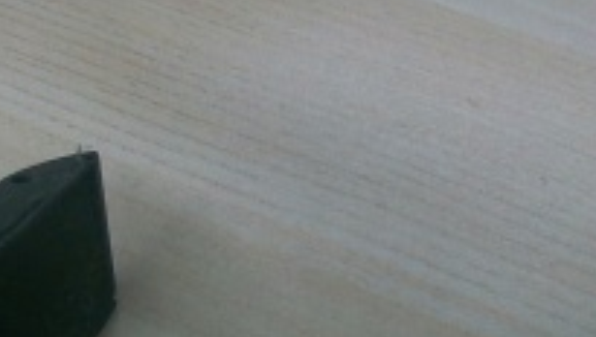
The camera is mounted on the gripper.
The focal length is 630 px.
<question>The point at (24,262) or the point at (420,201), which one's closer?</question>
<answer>point at (24,262)</answer>
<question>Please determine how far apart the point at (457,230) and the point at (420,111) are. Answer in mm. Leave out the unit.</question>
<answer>22</answer>
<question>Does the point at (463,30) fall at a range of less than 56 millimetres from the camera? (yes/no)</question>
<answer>No.</answer>
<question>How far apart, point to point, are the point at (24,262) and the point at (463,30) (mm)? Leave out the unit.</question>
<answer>85</answer>
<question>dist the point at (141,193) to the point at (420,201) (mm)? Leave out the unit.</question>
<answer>46</answer>
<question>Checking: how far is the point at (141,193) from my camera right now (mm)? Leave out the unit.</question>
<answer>108</answer>
